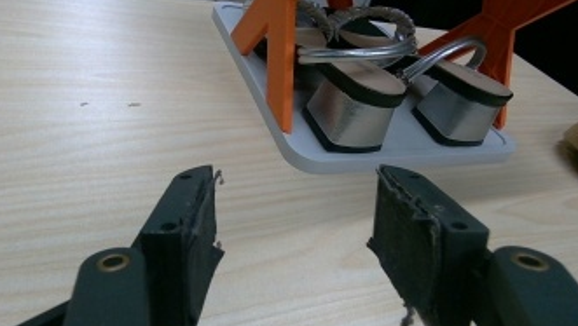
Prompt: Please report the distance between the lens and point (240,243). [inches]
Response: ~8.1 inches

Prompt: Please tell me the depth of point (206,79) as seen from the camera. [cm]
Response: ~31.8 centimetres

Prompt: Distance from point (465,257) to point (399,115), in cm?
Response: ~28.8 centimetres

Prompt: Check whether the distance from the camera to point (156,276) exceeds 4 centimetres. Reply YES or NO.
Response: YES

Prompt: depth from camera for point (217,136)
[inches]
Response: ~10.5 inches

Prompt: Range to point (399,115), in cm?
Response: ~34.8 centimetres

